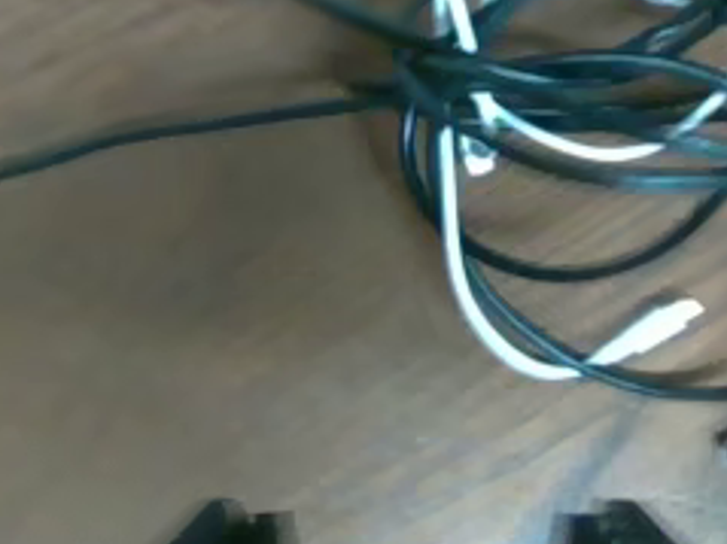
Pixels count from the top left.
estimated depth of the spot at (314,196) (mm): 321
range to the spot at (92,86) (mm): 336
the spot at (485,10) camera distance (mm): 323
